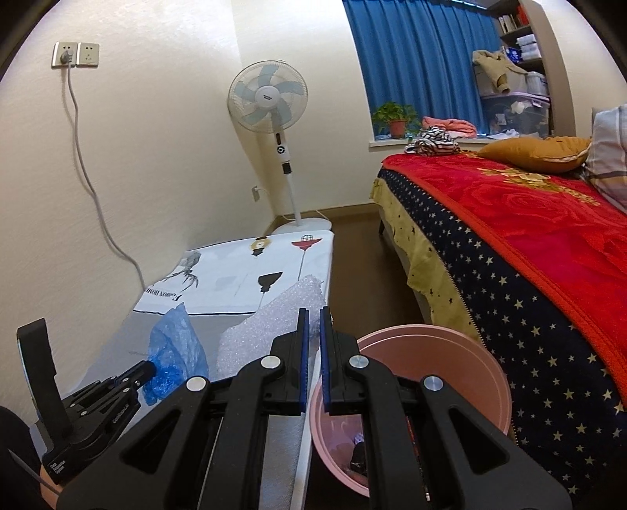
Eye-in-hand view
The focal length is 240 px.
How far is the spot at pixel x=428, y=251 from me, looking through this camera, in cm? 47.0cm
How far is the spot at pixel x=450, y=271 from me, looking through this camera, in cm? 36.9cm
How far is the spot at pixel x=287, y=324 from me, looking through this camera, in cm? 15.8cm
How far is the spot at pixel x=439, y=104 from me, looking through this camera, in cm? 165.8cm
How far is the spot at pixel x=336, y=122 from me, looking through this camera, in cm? 136.8cm
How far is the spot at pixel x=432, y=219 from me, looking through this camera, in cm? 44.1cm
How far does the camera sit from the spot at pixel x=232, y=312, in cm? 42.5cm
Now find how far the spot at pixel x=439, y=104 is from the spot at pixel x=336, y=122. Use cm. 119.2cm
